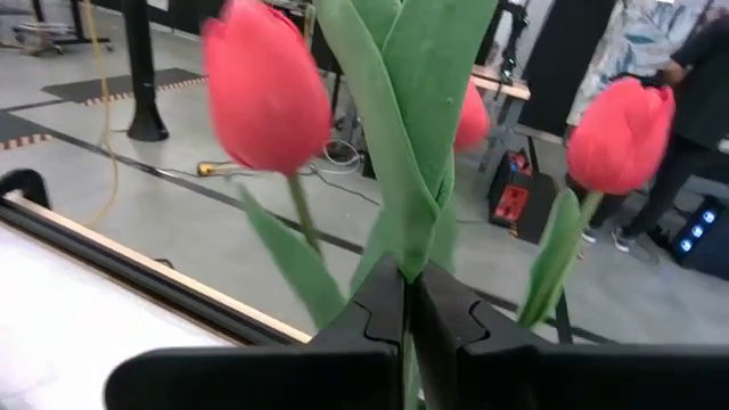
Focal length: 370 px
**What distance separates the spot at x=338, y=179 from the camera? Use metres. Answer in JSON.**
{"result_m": 2.617}

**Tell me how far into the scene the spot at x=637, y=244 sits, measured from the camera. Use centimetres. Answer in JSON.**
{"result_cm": 274.0}

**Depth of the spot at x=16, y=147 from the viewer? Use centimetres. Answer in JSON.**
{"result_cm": 214.2}

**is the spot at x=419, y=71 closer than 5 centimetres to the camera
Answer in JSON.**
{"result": false}

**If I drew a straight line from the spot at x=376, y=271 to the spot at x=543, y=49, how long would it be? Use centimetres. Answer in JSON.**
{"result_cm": 538.4}

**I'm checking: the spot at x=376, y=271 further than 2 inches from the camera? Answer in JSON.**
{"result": true}

